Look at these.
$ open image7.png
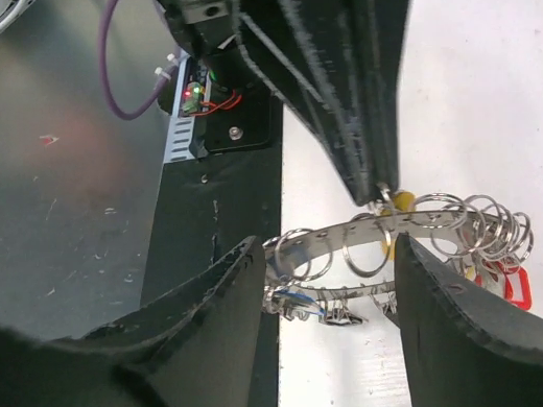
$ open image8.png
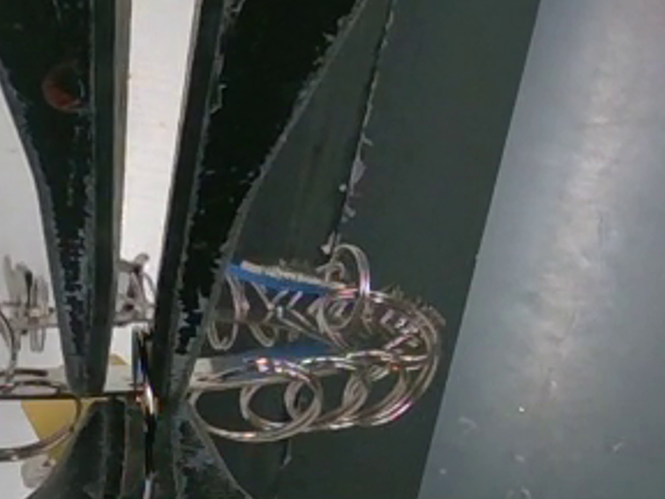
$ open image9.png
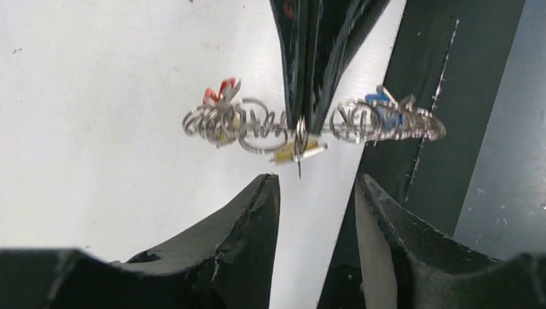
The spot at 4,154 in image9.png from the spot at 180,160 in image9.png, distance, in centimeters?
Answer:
In the real scene, the spot at 4,154 in image9.png and the spot at 180,160 in image9.png are separated by 20.2 cm, point to point.
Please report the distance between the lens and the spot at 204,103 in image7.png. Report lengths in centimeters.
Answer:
The distance between the lens and the spot at 204,103 in image7.png is 50.2 cm.
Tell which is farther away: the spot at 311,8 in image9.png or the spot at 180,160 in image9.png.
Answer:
Comparing the spot at 180,160 in image9.png and the spot at 311,8 in image9.png, the more distant object is the spot at 180,160 in image9.png.
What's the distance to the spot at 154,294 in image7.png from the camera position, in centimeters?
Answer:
The distance from the camera to the spot at 154,294 in image7.png is 41.9 cm.
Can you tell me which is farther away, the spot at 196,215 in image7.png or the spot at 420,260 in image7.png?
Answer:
Between the spot at 196,215 in image7.png and the spot at 420,260 in image7.png, the object deeper in the scene is the spot at 196,215 in image7.png.
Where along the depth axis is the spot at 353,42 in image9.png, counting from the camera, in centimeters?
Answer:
The camera is separated from the spot at 353,42 in image9.png by 16.0 cm.
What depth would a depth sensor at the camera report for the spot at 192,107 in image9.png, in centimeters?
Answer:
The camera is separated from the spot at 192,107 in image9.png by 45.1 cm.
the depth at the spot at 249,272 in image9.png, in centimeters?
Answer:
The depth of the spot at 249,272 in image9.png is 9.3 cm.
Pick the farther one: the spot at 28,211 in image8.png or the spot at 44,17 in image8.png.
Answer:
Between the spot at 28,211 in image8.png and the spot at 44,17 in image8.png, the one lying at greater depth is the spot at 28,211 in image8.png.
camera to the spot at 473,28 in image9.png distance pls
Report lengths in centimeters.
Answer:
The spot at 473,28 in image9.png has a depth from the camera of 40.2 cm.
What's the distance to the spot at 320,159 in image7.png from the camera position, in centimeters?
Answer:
Judging by eye, the spot at 320,159 in image7.png is 42.9 cm from the camera.
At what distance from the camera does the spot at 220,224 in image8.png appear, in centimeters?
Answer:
The spot at 220,224 in image8.png appears at a camera distance of 11.9 cm.
